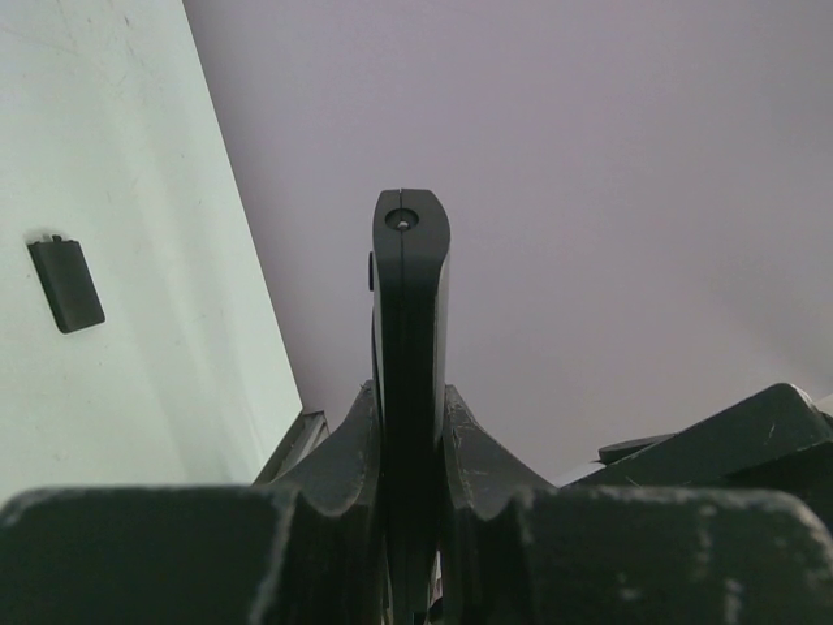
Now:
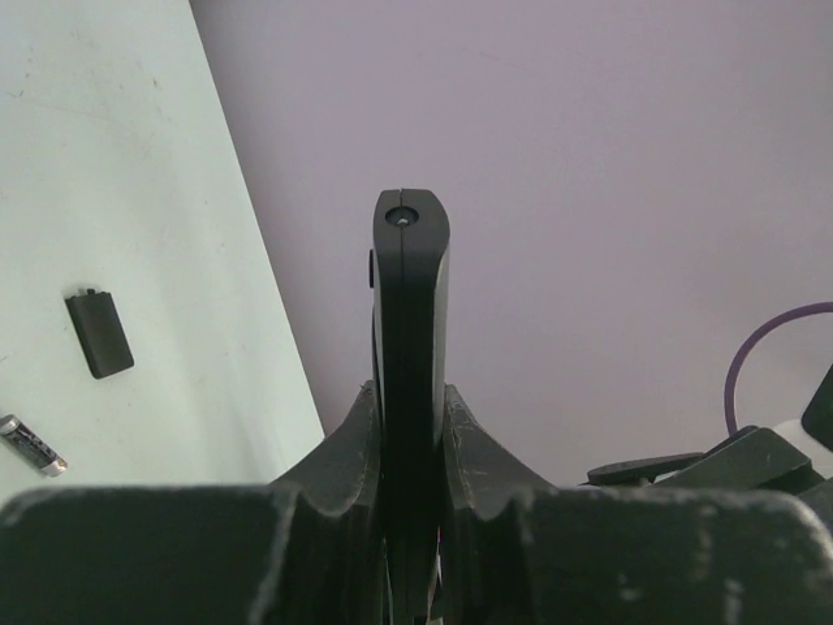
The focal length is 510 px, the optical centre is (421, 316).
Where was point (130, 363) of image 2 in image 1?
[101, 319]
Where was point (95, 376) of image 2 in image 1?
[62, 330]
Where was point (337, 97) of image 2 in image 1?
[323, 54]
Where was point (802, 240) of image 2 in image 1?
[785, 222]
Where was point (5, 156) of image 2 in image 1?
out of view
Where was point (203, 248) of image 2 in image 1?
[179, 204]
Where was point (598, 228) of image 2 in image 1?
[586, 203]
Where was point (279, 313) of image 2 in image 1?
[257, 279]
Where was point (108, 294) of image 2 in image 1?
[76, 243]
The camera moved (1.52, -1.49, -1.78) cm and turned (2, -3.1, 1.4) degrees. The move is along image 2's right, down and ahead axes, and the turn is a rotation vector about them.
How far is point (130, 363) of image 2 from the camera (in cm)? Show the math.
Same point in image 1: (101, 319)
Lens distortion: small
Corrected for the turn = (101, 319) rotated by (-2, 3.1, -1.4) degrees = (138, 344)
Parallax in y = 344 - 363 = -19 px
Pixels from centre = 344 - 316 = 28 px
Depth = (focal length * move down - pixels from centre * move ahead) / parallax = (510 * (-1.49) - 28 * (-1.78)) / (-19) = (-759.9 - (-49.84)) / (-19) = -710.06 / (-19) = 37.4 cm
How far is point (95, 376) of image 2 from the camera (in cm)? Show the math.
Same point in image 1: (62, 330)
Lens distortion: small
Corrected for the turn = (62, 330) rotated by (-2, 3.1, -1.4) degrees = (102, 355)
Parallax in y = 355 - 376 = -21 px
Pixels from centre = 355 - 316 = 39 px
Depth = (focal length * move down - pixels from centre * move ahead) / parallax = (510 * (-1.49) - 39 * (-1.78)) / (-21) = (-759.9 - (-69.42)) / (-21) = -690.48 / (-21) = 32.9 cm
